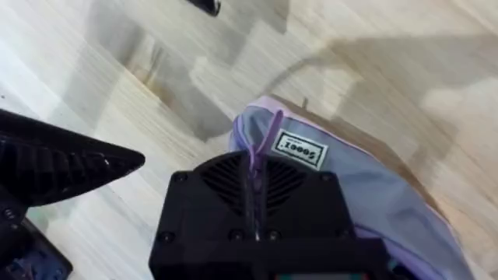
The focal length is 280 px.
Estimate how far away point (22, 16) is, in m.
0.338
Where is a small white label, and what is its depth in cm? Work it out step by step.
Position in the image: (296, 147)
Endpoints: (276, 138), (324, 158)
Span in pixels = sqrt((324 - 276)^2 + (158 - 138)^2) = 52 px
True span ≈ 3.9 cm
Distance = focal length * true span / span in pixels = 280 * 3.9 / 52 = 21.0 cm
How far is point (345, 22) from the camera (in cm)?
24.0
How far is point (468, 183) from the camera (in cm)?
23.7
